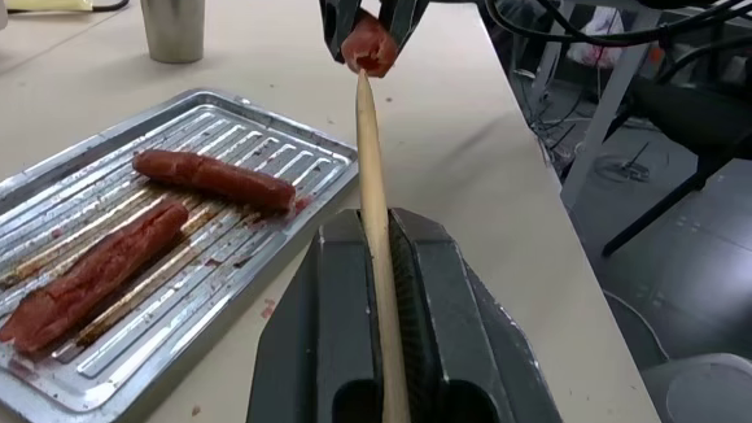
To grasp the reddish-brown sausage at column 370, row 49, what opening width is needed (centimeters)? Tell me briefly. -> The width across the reddish-brown sausage at column 370, row 49 works out to 1.8 cm.
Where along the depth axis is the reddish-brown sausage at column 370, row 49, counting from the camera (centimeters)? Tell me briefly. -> Along the camera's viewing axis, the reddish-brown sausage at column 370, row 49 is 16.5 cm out.
